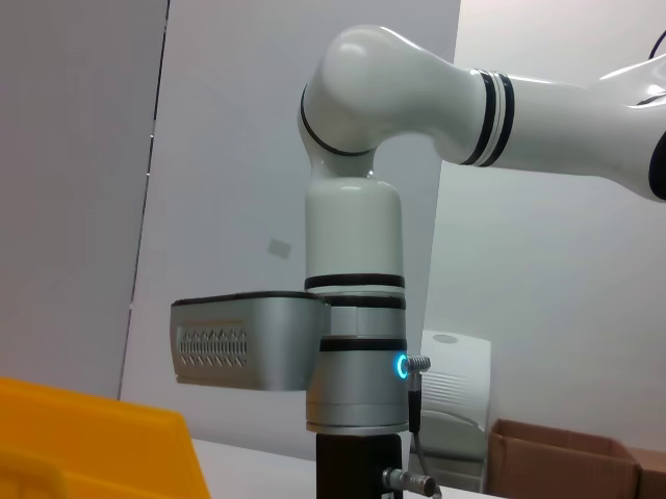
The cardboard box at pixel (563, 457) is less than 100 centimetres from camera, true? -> no
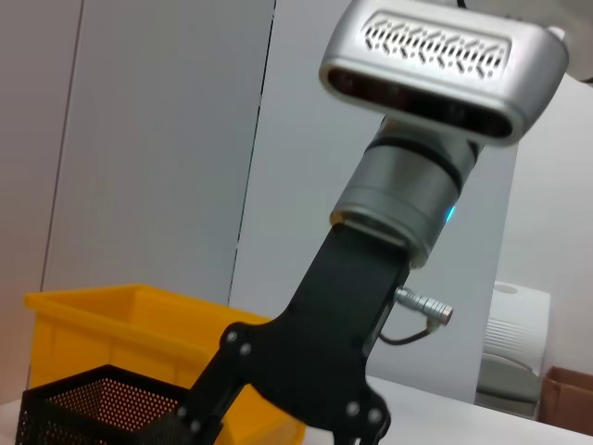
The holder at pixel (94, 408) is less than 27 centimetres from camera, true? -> no
